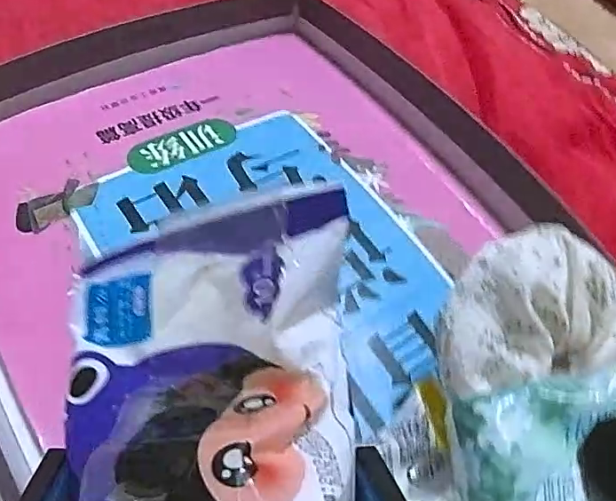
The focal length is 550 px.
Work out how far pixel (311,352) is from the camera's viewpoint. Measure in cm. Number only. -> 11.7
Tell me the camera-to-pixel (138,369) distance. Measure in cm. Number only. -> 11.6
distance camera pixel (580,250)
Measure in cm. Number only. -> 15.4
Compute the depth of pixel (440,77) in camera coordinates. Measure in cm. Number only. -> 29.7
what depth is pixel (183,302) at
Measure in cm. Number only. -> 12.6
